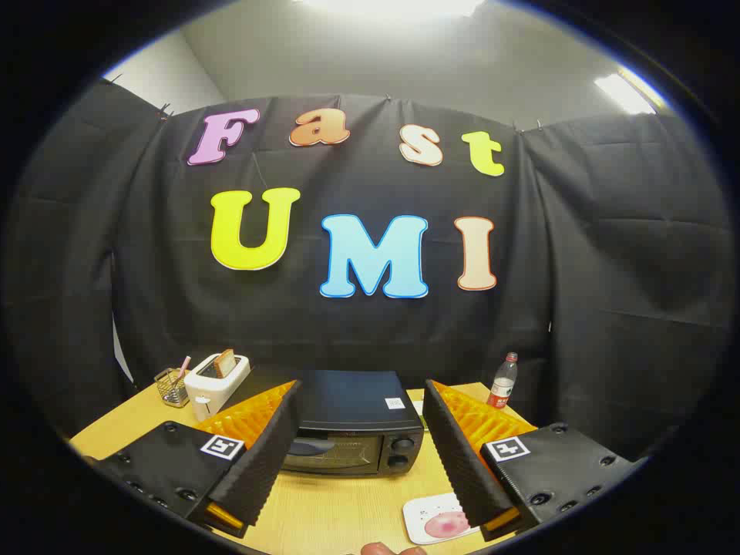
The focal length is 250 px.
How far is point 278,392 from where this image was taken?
0.120 meters

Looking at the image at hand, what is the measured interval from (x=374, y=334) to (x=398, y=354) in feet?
0.389

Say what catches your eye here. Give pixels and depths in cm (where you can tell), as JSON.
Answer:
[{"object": "red cap", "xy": [512, 357], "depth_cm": 54.1}, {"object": "wire basket", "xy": [171, 387]}, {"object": "black toaster oven", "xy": [353, 432], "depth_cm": 29.1}, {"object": "wooden table", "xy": [334, 512]}, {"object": "white plate", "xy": [428, 513]}, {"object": "white pop-up toaster", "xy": [218, 386], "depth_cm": 38.9}]

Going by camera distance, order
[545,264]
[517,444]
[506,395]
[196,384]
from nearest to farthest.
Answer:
[517,444] < [196,384] < [506,395] < [545,264]

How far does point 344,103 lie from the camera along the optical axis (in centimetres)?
78.4

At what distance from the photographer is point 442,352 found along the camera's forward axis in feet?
2.706

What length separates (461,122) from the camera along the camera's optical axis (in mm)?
890

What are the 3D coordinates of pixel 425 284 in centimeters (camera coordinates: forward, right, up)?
(81.8, 18.4, -2.8)

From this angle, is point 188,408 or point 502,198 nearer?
point 188,408

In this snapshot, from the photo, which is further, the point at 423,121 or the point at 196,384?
the point at 423,121

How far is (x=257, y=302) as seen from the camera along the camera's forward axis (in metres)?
0.722

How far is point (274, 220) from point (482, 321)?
0.839m

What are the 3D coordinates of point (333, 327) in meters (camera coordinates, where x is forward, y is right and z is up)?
(0.763, -0.115, -0.179)

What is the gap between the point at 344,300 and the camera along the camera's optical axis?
772 mm

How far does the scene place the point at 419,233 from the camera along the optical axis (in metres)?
0.821

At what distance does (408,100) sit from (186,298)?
1.315 metres

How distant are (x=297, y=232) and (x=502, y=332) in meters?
0.848

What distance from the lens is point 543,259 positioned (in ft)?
2.698
